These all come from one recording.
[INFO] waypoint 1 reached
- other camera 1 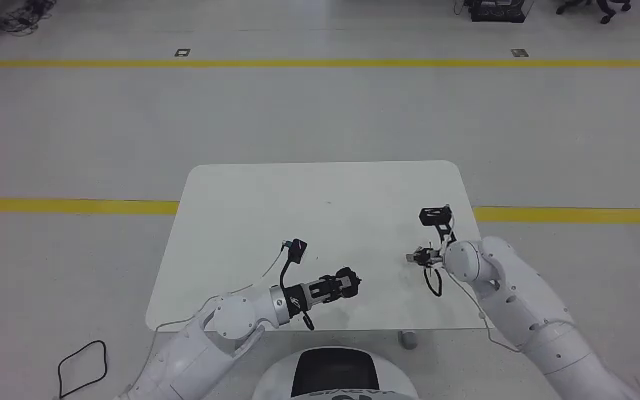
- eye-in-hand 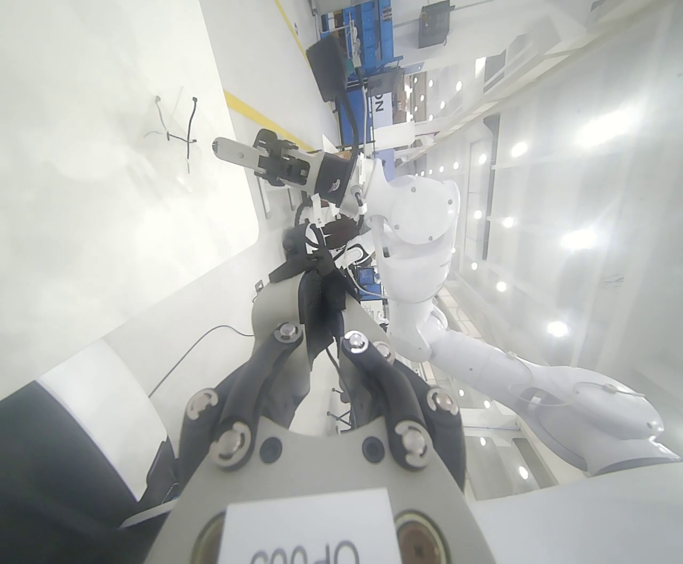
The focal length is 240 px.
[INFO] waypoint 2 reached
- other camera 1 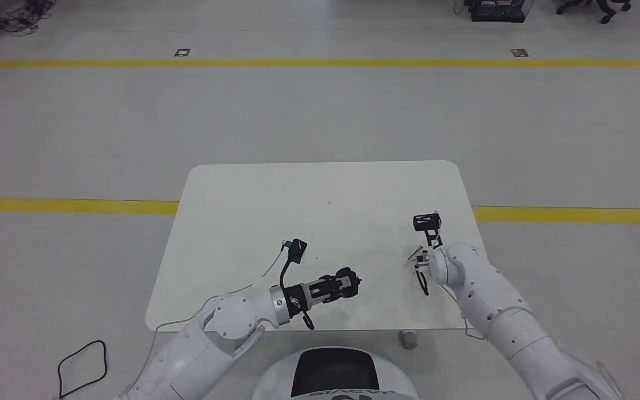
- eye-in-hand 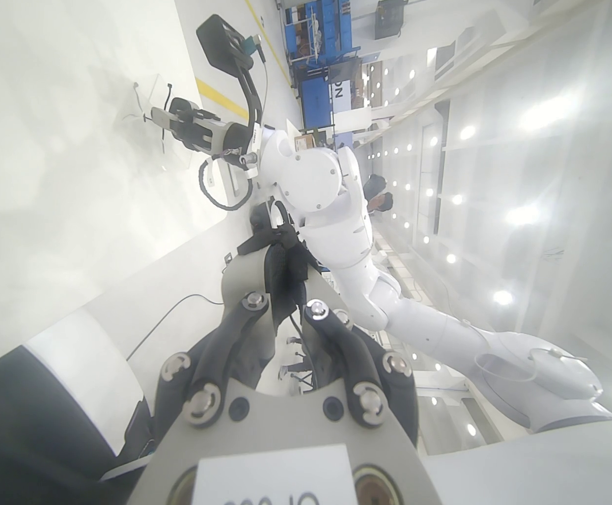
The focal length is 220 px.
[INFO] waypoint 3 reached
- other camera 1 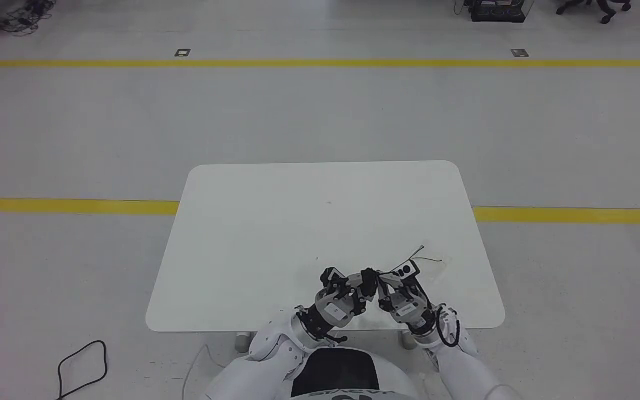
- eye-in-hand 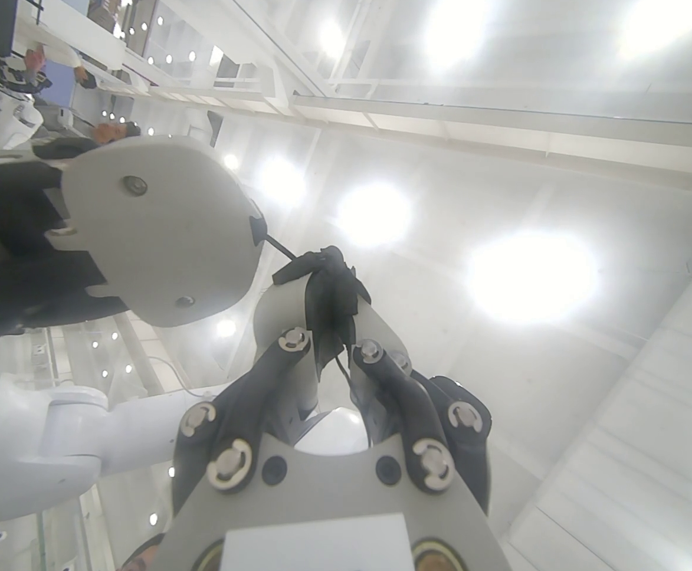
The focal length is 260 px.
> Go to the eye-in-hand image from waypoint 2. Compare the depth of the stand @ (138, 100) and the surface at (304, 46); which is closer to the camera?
The stand @ (138, 100)
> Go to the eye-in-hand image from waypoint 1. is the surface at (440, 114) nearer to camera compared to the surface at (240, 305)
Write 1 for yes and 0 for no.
0
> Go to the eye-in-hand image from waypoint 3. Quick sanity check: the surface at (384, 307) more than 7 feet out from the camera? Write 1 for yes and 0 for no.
1
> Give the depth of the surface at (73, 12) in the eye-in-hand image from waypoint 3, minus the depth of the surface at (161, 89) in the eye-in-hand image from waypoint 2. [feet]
11.7 feet
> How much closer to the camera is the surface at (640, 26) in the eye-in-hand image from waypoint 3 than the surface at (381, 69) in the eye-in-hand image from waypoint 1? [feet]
5.2 feet
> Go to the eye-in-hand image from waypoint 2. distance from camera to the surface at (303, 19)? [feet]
15.8 feet
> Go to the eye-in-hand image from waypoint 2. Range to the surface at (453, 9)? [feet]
14.5 feet
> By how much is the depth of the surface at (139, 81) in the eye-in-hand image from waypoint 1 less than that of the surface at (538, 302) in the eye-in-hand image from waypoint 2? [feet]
12.4 feet
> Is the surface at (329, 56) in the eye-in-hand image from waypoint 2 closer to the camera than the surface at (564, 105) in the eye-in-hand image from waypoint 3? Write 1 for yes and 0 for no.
0
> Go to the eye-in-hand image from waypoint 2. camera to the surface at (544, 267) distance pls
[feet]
13.0 feet
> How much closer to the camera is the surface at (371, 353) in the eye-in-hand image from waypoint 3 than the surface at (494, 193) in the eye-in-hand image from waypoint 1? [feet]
17.9 feet
